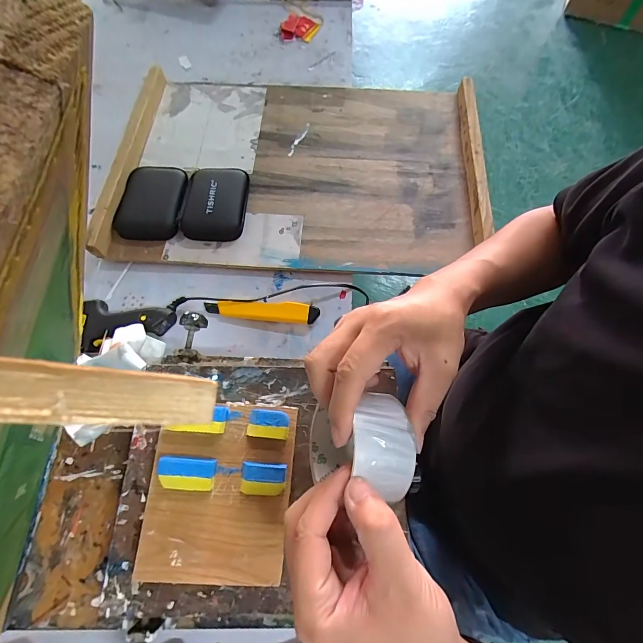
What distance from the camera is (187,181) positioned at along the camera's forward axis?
0.56m

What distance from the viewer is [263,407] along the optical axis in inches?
14.69

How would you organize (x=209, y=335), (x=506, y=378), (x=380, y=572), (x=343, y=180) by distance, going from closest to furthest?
(x=380, y=572) → (x=506, y=378) → (x=209, y=335) → (x=343, y=180)

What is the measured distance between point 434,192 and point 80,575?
2.217 ft

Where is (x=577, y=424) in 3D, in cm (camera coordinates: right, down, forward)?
(16.9, 6.8, 22.6)

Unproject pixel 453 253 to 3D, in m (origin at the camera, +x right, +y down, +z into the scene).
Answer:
(0.199, -0.102, 0.516)

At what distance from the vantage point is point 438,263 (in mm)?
515

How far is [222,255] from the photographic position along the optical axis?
1.713 feet

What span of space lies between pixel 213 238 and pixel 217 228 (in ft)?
0.06

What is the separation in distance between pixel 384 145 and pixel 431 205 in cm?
14.5

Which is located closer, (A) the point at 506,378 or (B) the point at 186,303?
(A) the point at 506,378

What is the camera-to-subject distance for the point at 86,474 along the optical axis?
38.5 centimetres

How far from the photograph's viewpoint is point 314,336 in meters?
0.49

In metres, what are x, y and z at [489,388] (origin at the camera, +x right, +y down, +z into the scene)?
(0.158, 0.063, 0.322)

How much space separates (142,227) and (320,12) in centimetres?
61.5

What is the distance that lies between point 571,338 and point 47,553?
0.53 meters

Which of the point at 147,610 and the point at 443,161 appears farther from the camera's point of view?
the point at 443,161

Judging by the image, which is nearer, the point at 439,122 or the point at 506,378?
the point at 506,378

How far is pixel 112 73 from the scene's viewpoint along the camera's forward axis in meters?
0.68

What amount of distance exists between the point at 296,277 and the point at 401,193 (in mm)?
225

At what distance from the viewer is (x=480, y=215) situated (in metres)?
0.52

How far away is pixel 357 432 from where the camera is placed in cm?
23.1

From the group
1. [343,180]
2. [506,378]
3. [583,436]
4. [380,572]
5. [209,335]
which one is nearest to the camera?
[380,572]
